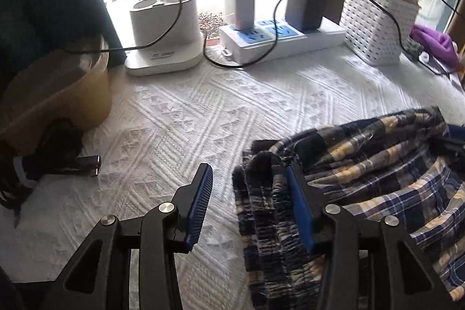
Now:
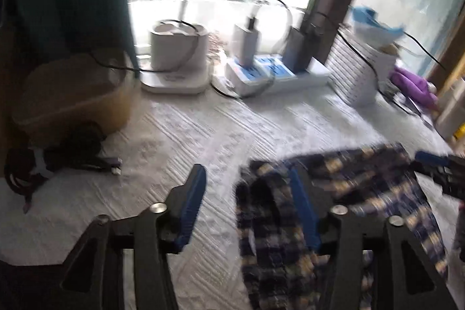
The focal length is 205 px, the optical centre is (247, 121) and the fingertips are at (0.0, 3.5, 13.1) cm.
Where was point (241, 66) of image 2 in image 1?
[239, 31]
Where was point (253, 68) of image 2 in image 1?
[253, 32]
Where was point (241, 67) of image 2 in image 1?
[239, 32]
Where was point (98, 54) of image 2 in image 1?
[71, 45]
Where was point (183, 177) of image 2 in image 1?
[171, 172]
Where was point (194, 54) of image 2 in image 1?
[180, 25]
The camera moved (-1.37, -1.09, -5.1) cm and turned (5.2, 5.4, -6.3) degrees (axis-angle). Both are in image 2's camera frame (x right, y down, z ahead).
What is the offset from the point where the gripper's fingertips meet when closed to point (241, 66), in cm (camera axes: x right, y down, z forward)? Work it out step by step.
In image 1: (239, 31)
Lens distortion: too large to triangulate
Depth ≈ 29.4 cm
Right of the camera = (x - centre x) × depth / focal length = (241 - 247) × 29.4 / 205 = -0.9 cm
Down from the camera = (y - centre y) × depth / focal length = (66 - 121) × 29.4 / 205 = -7.9 cm
From the fingertips = (right, down, depth) - fingertips = (-0.9, -7.9, 29.4) - (0.0, 3.5, 13.1) = (-0.9, -11.4, 16.3) cm
Between the fingers? no
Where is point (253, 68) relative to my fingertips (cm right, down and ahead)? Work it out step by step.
In image 1: (253, 32)
Lens distortion: too large to triangulate
Depth ≈ 29.5 cm
Right of the camera ≈ 0.8 cm
Down from the camera ≈ -7.8 cm
From the fingertips = (right, down, depth) - fingertips = (0.8, -7.8, 29.5) - (0.0, 3.5, 13.1) = (0.8, -11.3, 16.4) cm
Between the fingers? no
